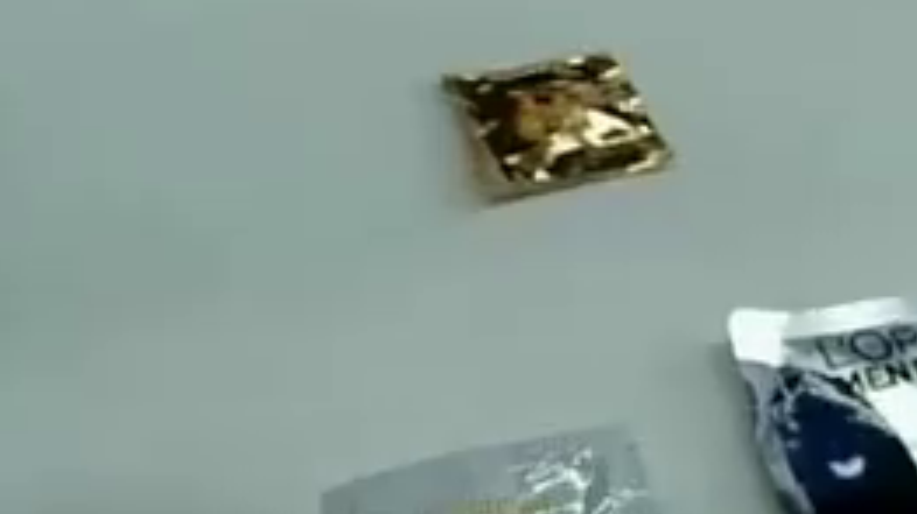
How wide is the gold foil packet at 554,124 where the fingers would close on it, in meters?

0.06m

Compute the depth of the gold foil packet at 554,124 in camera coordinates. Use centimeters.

Depth: 24cm.

